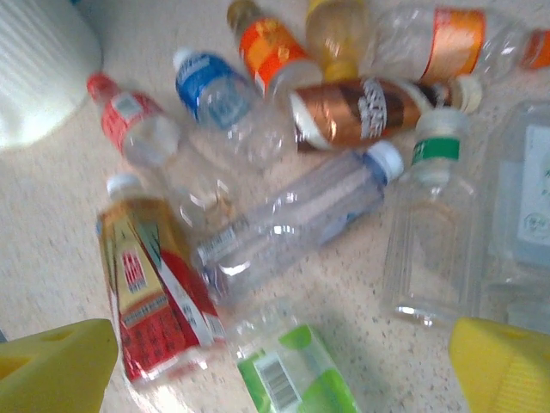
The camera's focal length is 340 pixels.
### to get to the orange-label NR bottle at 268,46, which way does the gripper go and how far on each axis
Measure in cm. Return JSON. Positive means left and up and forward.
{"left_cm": 1.0, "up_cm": 7.0, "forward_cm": 27.4}

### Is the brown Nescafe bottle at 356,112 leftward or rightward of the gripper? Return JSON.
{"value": "right"}

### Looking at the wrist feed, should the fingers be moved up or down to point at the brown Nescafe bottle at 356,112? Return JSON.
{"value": "up"}

